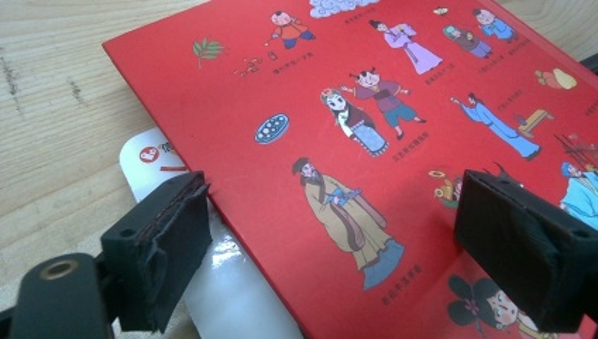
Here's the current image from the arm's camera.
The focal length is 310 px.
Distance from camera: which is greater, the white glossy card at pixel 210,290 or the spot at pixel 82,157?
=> The spot at pixel 82,157.
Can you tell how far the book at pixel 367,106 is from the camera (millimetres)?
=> 109 millimetres.
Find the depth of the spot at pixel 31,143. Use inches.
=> 4.7 inches.
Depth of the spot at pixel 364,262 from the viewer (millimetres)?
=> 85 millimetres.
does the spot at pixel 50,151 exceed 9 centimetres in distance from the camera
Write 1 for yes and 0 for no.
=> 1
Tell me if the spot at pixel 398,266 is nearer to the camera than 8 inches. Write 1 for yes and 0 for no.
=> 1
